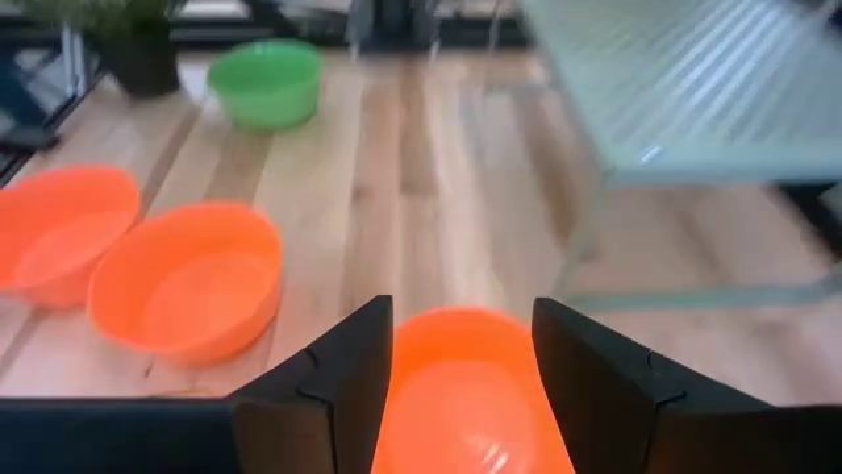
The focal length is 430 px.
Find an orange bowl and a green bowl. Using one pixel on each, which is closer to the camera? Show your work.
Orange bowl: pixel (182, 300), depth ≈ 30.9 cm
Green bowl: pixel (265, 78), depth ≈ 49.8 cm
Compare the depths: 30.9 < 49.8
Closer: orange bowl
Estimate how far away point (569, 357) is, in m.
0.085
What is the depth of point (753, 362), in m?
0.288
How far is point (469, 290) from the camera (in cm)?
32.4
